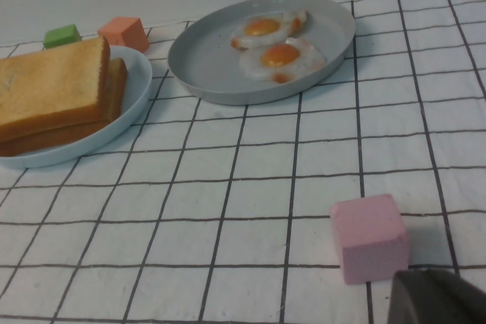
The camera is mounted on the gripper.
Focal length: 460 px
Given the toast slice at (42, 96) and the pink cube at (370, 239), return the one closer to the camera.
the pink cube
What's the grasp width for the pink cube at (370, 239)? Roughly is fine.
around 4 centimeters
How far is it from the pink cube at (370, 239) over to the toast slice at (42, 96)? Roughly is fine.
around 32 centimeters
